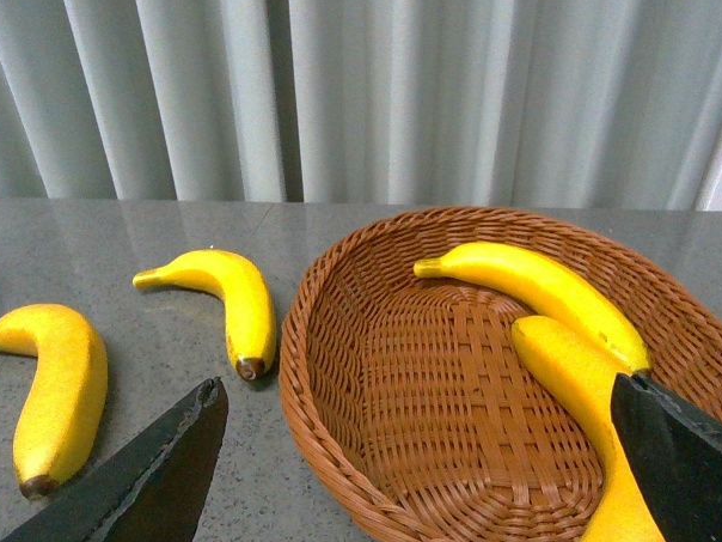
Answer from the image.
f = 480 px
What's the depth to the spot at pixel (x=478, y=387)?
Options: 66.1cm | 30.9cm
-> 30.9cm
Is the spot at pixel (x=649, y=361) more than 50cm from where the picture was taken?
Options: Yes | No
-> No
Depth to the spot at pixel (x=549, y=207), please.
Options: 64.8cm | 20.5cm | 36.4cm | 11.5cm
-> 64.8cm
